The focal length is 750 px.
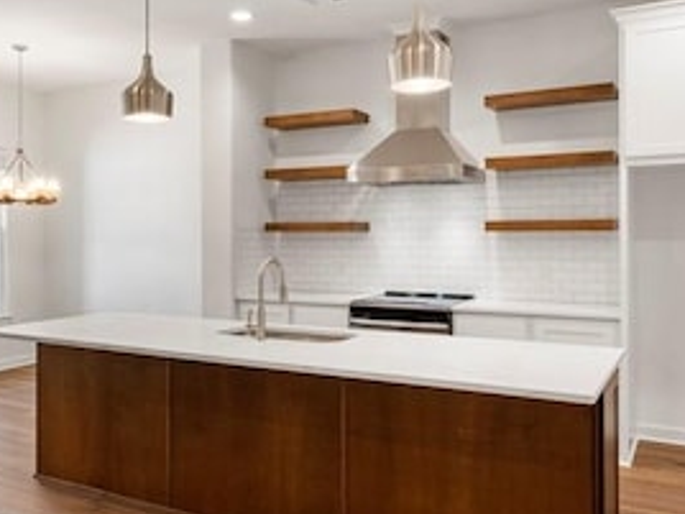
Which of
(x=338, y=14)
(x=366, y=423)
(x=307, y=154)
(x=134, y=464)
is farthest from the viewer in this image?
(x=307, y=154)

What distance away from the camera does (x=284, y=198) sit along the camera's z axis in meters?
6.56

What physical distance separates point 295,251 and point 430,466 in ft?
11.5

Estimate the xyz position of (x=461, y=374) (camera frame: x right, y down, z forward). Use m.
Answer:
(0.43, 0.42, 2.95)

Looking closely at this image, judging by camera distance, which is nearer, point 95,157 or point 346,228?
point 346,228

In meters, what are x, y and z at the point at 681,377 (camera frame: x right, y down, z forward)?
(2.16, 0.73, 5.17)

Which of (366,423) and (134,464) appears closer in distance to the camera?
(366,423)

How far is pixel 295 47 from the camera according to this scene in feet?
20.4

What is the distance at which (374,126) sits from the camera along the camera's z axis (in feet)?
20.0

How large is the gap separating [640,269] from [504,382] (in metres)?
2.76

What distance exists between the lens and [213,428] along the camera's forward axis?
368cm

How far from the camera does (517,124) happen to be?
217 inches

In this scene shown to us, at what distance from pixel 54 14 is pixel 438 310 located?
3327 mm

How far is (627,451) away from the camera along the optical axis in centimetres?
480

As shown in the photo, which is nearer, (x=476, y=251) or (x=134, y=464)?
(x=134, y=464)

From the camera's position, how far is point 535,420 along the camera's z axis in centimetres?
300

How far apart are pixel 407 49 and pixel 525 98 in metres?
2.54

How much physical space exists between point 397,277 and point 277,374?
2706mm

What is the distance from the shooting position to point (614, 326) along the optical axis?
15.6 feet

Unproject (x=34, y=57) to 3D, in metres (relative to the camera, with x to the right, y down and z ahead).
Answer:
(-2.72, -1.76, 6.27)

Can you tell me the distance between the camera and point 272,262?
384cm

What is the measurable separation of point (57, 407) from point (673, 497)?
10.8 ft

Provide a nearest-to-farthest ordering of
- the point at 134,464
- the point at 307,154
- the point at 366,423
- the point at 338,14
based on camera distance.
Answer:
1. the point at 366,423
2. the point at 134,464
3. the point at 338,14
4. the point at 307,154
